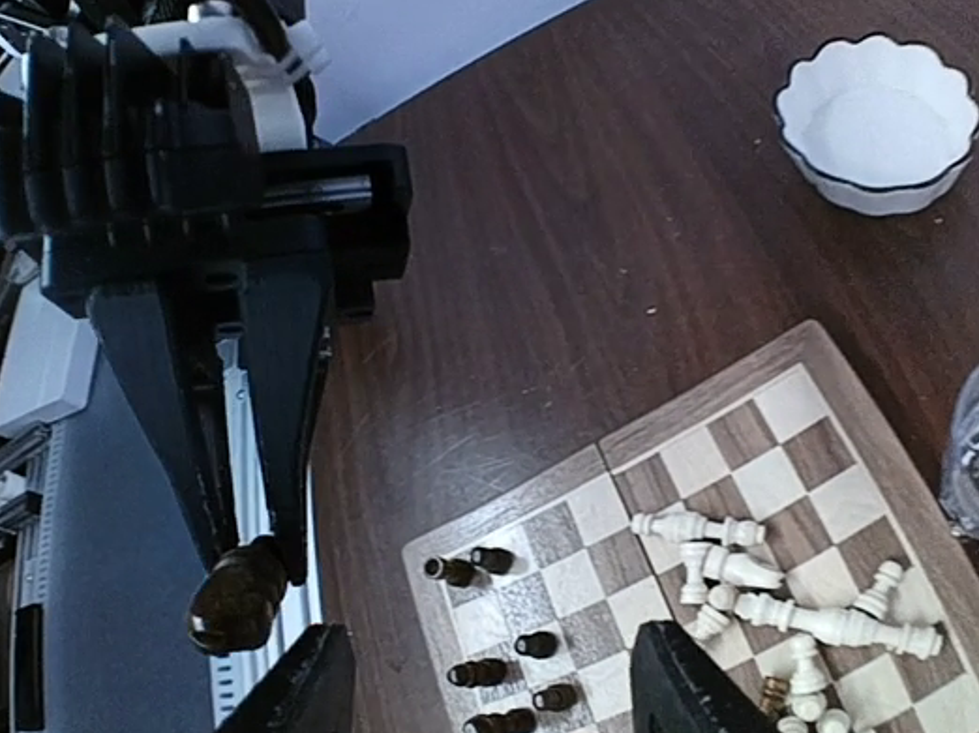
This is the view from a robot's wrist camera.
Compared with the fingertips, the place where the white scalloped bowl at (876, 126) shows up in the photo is higher.
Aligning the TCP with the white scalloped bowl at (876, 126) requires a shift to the right.
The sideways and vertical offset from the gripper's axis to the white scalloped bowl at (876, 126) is 26.7 cm to the right and 6.0 cm up.
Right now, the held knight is 5.1 cm from the gripper tips.
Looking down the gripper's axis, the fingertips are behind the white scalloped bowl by 32.5 cm.
